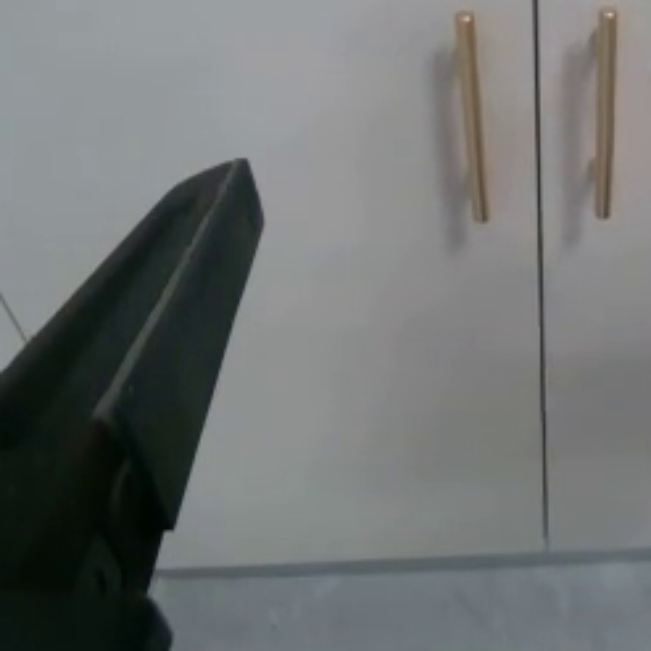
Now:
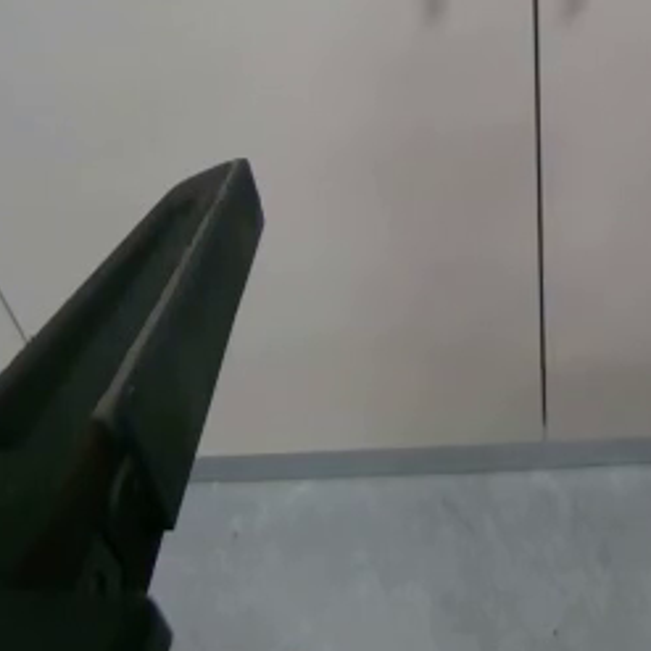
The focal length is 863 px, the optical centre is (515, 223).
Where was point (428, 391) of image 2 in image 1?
[445, 512]
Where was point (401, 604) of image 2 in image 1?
out of view
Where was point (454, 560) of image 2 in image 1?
[467, 650]
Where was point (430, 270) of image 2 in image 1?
[449, 424]
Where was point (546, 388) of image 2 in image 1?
[548, 509]
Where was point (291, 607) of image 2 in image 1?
out of view
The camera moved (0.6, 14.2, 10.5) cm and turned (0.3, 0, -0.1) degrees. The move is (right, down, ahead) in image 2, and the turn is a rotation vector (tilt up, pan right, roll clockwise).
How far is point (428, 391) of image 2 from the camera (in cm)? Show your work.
Match in image 1: (445, 512)
Lens distortion: small
Corrected for the turn = (445, 512) rotated by (-0.3, 0, 0.1) degrees = (444, 517)
Disparity in y = 517 - 391 = 126 px
Pixels from centre = 517 - 223 = 294 px
Depth = (focal length * move down - pixels from centre * move ahead) / disparity = (863 * 14.2 - 294 * 10.5) / 126 = (12254.6 - 3087) / 126 = 9167.6 / 126 = 72.8 cm
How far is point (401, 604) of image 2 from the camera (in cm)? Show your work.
Match in image 1: out of view, so can't triangulate
Depth by eye ≈ 75.8 cm
